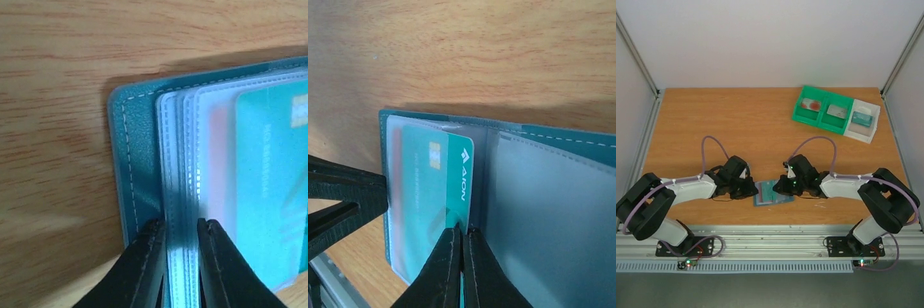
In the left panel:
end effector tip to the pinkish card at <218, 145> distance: 3.1 centimeters
